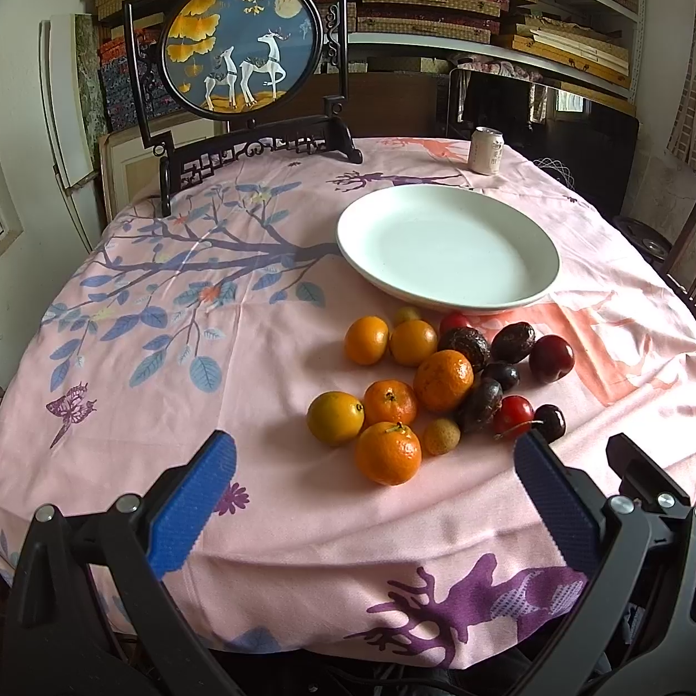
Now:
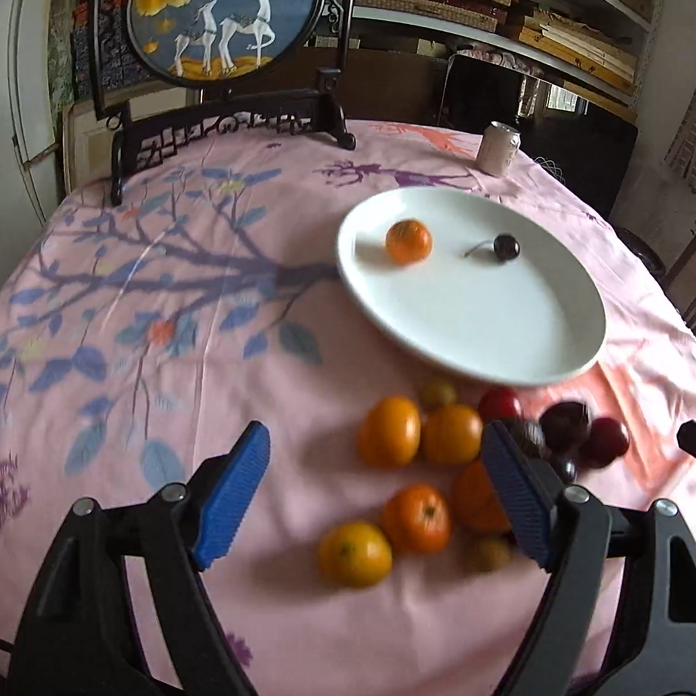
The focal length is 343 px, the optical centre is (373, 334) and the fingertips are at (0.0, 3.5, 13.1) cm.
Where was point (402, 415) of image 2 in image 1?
[373, 327]
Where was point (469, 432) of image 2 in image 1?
[424, 338]
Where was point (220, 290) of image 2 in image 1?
[253, 265]
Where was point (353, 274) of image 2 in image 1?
[349, 245]
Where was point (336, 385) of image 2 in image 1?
[333, 317]
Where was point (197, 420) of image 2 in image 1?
[234, 343]
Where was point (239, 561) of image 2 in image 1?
[252, 428]
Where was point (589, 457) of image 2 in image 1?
[538, 370]
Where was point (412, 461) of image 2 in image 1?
[382, 359]
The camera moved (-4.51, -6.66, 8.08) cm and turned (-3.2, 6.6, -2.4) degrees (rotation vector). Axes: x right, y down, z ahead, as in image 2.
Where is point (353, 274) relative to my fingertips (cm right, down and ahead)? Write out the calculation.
Same point in image 1: (349, 245)
Lens distortion: small
Without the rotation = (349, 245) rotated by (3.2, -6.6, 2.4) degrees = (312, 221)
Parallax in y = 221 − 274 = -53 px
Pixels from centre = 221 − 334 = -113 px
Depth = (focal length × move down − pixels from centre × move ahead) / parallax = (343 × (-6.66) − (-113) × 8.08) / (-53) = (-2284.38 − (-913.04)) / (-53) = -1371.34 / (-53) = 25.9 cm
Right of the camera = (x − centre x) × depth / focal length = (353 − 373) × 25.9 / 343 = -1.5 cm
Down from the camera = (y − centre y) × depth / focal length = (274 − 334) × 25.9 / 343 = -4.5 cm
From the fingertips = (right, down, depth) − fingertips = (-1.5, -4.5, 25.9) − (0.0, 3.5, 13.1) = (-1.5, -8.0, 12.8) cm
If I closed now, would that point be between the fingertips? no
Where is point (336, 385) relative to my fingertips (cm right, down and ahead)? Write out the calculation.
Same point in image 1: (333, 317)
Lens distortion: small
Without the rotation = (333, 317) rotated by (3.2, -6.6, 2.4) degrees = (293, 295)
Parallax in y = 295 − 385 = -90 px
Pixels from centre = 295 − 334 = -39 px
Depth = (focal length × move down − pixels from centre × move ahead) / parallax = (343 × (-6.66) − (-39) × 8.08) / (-90) = (-2284.38 − (-315.12)) / (-90) = -1969.26 / (-90) = 21.9 cm
Right of the camera = (x − centre x) × depth / focal length = (336 − 373) × 21.9 / 343 = -2.4 cm
Down from the camera = (y − centre y) × depth / focal length = (385 − 334) × 21.9 / 343 = 3.3 cm
From the fingertips = (right, down, depth) − fingertips = (-2.4, 3.3, 21.9) − (0.0, 3.5, 13.1) = (-2.4, -0.2, 8.8) cm
If I closed now, would that point be between the fingertips? no
